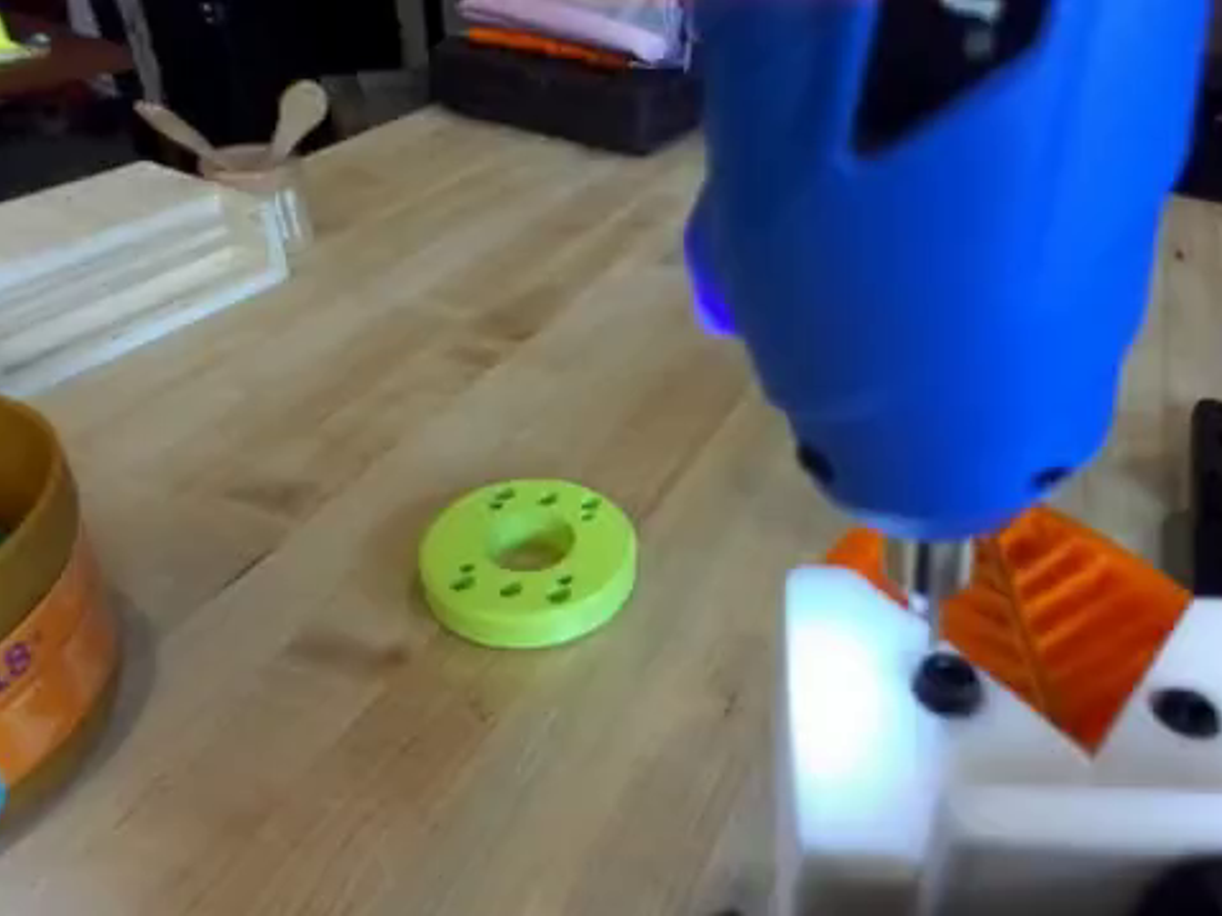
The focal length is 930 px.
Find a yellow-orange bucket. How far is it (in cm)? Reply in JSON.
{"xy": [8, 636], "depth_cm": 26.1}
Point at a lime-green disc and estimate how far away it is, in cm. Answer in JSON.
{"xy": [531, 562], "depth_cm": 40.3}
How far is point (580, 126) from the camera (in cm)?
85.0
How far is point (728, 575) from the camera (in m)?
0.414
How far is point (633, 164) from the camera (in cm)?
83.2
